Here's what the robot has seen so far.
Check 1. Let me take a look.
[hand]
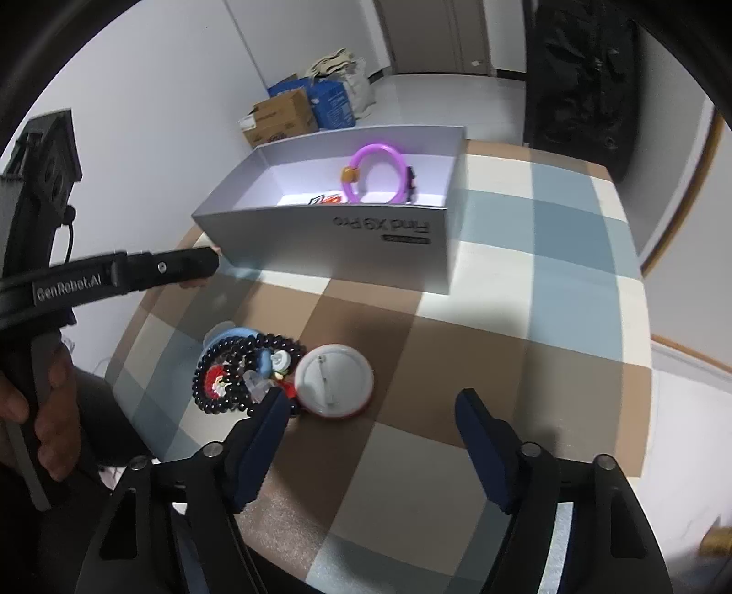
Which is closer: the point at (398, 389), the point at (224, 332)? The point at (398, 389)
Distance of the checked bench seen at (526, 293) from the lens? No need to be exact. Around 15 cm
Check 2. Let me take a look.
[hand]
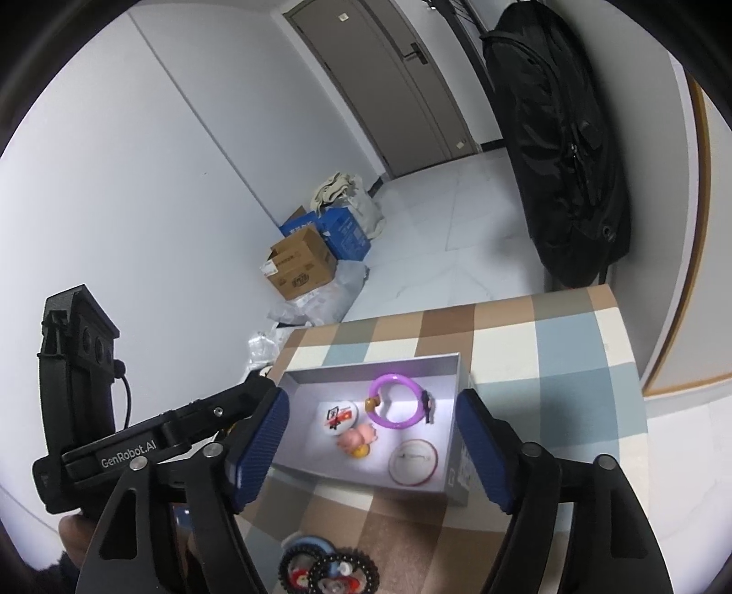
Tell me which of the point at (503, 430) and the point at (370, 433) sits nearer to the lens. The point at (503, 430)
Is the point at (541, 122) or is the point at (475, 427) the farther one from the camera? The point at (541, 122)
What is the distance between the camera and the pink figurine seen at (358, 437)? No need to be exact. Around 23 cm
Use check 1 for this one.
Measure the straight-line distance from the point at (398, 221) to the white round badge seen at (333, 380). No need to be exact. Around 8 cm
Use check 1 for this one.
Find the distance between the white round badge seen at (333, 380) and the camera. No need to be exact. Around 14 cm
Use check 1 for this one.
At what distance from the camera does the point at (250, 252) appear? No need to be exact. Around 19 cm
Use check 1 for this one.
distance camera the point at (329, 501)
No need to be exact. Around 12 cm
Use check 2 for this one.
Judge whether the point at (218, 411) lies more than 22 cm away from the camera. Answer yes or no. No
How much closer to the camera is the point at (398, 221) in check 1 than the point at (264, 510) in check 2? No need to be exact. 11 cm
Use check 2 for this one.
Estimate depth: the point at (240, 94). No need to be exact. Around 110 cm
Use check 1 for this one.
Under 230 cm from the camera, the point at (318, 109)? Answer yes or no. Yes
